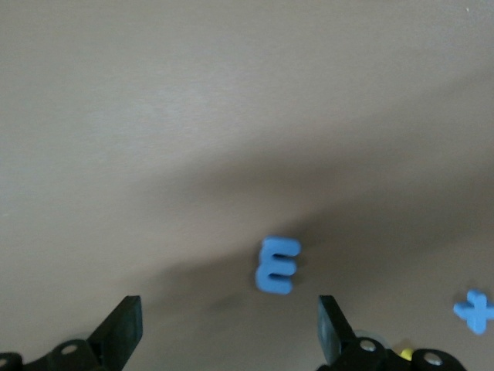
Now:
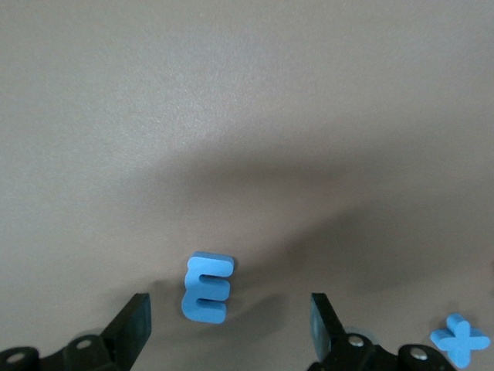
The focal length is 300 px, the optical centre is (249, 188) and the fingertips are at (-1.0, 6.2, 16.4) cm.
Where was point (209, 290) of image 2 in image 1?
[279, 267]
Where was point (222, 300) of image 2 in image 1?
[289, 275]
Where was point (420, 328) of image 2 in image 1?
[444, 300]
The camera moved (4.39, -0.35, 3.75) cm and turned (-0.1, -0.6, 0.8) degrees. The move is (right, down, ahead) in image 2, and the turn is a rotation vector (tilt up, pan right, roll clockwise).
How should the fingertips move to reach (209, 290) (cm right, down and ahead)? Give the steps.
Match in image 1: (279, 267)
Lens distortion: small
With the camera's turn undone = (279, 267) rotated by (0.1, 0.6, -0.8) degrees = (283, 266)
Shift in x = 283 - 209 = 74 px
Pixels from centre = 283 - 249 = 34 px
Depth = (focal length × move right - pixels from centre × move ahead) / shift = (300 × 4.39 - 34 × 3.75) / 74 = (1317 - 127.5) / 74 = 1189.5 / 74 = 16.1 cm
Right of the camera = (x - centre x) × depth / focal length = (209 - 249) × 16.1 / 300 = -2.1 cm
Down from the camera = (y - centre y) × depth / focal length = (290 - 188) × 16.1 / 300 = 5.5 cm
From the fingertips = (right, down, depth) - fingertips = (-2.1, 5.5, 16.1) - (-1.0, 6.2, 16.4) = (-1.1, -0.7, -0.3) cm
Between the fingers? yes
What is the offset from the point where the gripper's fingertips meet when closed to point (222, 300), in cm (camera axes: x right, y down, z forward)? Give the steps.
Match in image 1: (289, 275)
Lens distortion: small
With the camera's turn undone = (289, 275) rotated by (0.1, 0.6, -0.8) degrees = (293, 274)
Shift in x = 293 - 222 = 71 px
Pixels from centre = 293 - 249 = 44 px
Depth = (focal length × move right - pixels from centre × move ahead) / shift = (300 × 4.39 - 44 × 3.75) / 71 = (1317 - 165) / 71 = 1152 / 71 = 16.2 cm
Right of the camera = (x - centre x) × depth / focal length = (222 - 249) × 16.2 / 300 = -1.5 cm
Down from the camera = (y - centre y) × depth / focal length = (300 - 188) × 16.2 / 300 = 6.0 cm
From the fingertips = (right, down, depth) - fingertips = (-1.5, 6.0, 16.2) - (-1.0, 6.2, 16.4) = (-0.5, -0.2, -0.2) cm
Between the fingers? yes
